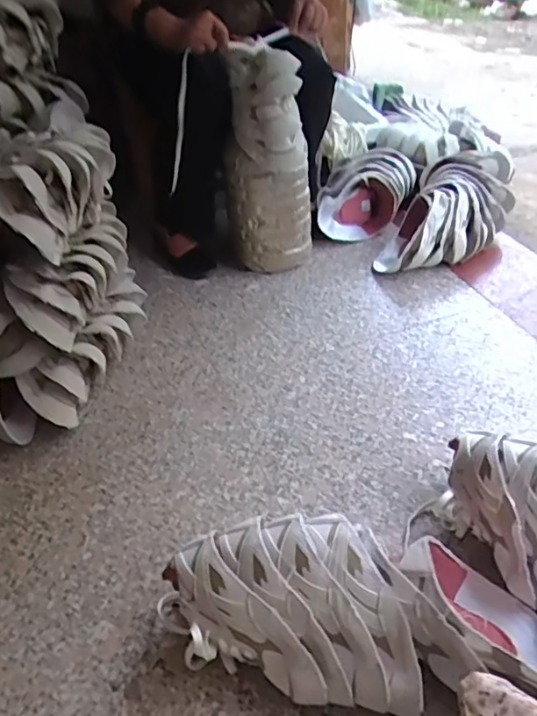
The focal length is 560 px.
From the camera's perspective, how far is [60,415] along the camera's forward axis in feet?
3.107

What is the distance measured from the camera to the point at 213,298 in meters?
1.300

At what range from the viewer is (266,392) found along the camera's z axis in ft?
3.384

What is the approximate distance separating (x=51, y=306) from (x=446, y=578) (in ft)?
2.346

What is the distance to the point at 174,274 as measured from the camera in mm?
1410

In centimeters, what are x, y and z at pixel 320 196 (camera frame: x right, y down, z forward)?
(14.2, -43.8, 151.2)

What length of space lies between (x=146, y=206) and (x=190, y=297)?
311mm

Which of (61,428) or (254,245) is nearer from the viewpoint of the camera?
(61,428)

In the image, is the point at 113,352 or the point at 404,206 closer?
the point at 113,352

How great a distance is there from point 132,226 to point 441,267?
80.2 centimetres

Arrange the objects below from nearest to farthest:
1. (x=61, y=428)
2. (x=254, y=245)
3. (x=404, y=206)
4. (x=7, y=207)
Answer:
(x=7, y=207), (x=61, y=428), (x=254, y=245), (x=404, y=206)

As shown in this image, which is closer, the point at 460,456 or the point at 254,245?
the point at 460,456

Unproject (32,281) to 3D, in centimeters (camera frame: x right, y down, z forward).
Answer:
(-39.6, -12.9, 93.0)

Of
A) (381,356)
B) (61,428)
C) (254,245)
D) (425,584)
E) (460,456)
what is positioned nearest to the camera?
(425,584)

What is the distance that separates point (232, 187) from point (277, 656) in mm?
1004

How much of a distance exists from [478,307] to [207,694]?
2.998ft

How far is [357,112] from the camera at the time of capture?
2.093m

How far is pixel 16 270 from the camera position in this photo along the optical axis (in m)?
0.954

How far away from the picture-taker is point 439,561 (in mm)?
713

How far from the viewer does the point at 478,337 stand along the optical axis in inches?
44.03

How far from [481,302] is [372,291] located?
0.237 meters

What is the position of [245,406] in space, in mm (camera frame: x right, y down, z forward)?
(-42, 88, 1008)

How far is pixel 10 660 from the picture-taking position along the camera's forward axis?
698 mm
